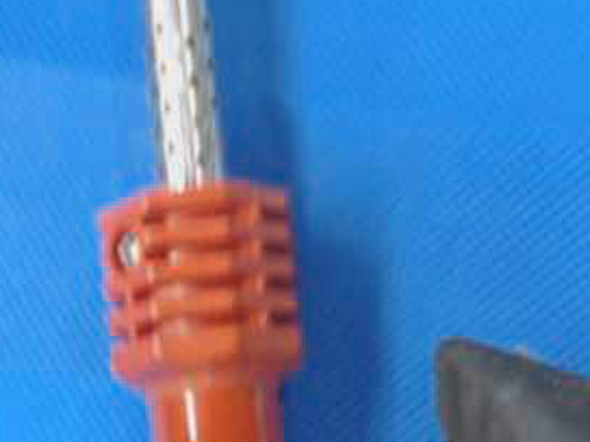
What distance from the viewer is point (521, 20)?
20.4 cm

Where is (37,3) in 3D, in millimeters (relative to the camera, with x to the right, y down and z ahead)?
(-38, -32, 209)

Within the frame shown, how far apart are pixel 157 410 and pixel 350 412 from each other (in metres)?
0.032

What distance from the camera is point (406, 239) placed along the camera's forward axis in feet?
0.649

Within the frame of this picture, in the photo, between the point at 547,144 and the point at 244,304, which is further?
the point at 547,144

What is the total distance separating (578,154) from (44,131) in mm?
76

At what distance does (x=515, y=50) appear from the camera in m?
0.203

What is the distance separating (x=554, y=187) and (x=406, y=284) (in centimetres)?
2.5

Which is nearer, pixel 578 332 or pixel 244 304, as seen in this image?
pixel 244 304

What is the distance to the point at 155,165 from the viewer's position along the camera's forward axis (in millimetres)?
200

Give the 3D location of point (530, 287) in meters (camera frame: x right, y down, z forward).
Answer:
(0.032, 0.009, 0.196)

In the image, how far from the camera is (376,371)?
0.191 metres

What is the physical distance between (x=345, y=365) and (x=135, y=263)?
0.120ft

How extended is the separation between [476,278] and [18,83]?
7.2 cm

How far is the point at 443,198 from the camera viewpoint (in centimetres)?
19.9

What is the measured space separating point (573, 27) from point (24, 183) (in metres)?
0.081

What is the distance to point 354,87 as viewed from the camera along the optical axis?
8.00 inches

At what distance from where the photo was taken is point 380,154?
0.201 metres

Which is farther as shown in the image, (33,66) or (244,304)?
(33,66)

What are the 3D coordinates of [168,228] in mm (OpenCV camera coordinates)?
(-15, 1, 166)

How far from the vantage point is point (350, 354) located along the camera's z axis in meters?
0.192
